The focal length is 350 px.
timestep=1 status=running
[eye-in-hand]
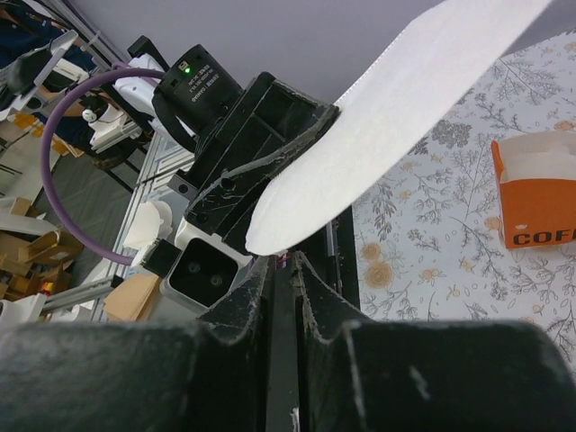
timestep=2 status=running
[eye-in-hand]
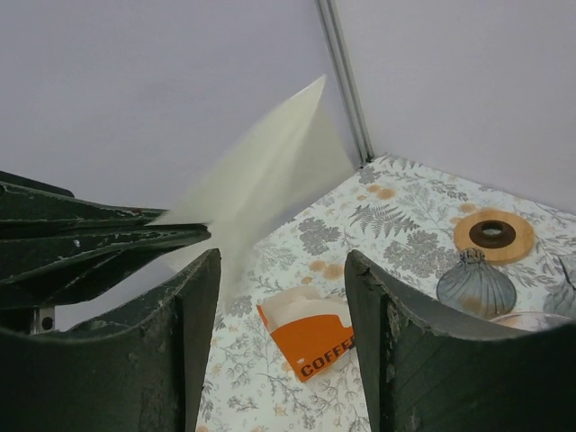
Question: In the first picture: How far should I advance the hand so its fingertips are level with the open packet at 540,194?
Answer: 14.6 cm

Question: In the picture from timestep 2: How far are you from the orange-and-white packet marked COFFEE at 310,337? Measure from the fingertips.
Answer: 36.6 cm

